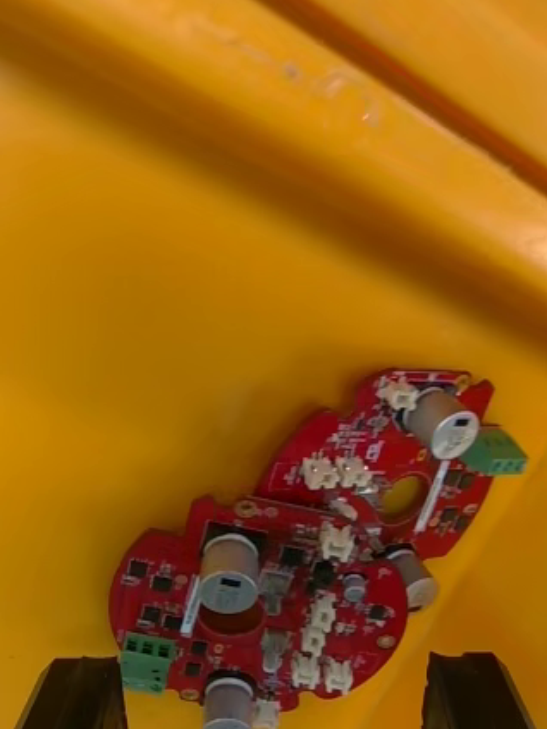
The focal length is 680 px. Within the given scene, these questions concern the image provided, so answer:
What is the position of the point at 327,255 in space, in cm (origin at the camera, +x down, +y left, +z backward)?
(-3.0, -1.5, -18.5)

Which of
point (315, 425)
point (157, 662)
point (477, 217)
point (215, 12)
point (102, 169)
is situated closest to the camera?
point (215, 12)

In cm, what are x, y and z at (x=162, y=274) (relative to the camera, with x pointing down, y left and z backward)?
(-2.3, 2.9, -17.5)

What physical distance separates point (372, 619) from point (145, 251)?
13.2cm

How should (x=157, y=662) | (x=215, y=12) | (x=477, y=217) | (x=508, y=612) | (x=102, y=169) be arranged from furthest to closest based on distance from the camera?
(x=508, y=612), (x=157, y=662), (x=102, y=169), (x=477, y=217), (x=215, y=12)

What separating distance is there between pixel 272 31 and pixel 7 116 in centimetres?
7.9

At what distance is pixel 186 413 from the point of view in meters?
0.192

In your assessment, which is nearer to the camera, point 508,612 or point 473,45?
point 473,45

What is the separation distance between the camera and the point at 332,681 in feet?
0.704

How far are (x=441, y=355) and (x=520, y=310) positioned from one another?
0.090 ft

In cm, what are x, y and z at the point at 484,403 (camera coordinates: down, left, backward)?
(1.2, -6.5, -20.9)

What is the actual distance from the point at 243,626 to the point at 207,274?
0.108 meters

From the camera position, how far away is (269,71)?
0.336 feet

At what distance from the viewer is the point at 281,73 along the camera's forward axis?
0.103 m

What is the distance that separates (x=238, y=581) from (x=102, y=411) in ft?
0.193

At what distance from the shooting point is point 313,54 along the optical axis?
10.3cm

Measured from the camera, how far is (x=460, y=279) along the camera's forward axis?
196mm

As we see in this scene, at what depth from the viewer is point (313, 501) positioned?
199 mm

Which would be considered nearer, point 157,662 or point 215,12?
point 215,12

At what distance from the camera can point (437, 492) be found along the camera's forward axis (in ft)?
0.722

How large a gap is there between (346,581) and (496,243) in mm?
118

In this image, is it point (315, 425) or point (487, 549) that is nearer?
point (315, 425)

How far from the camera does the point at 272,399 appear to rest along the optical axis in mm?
197
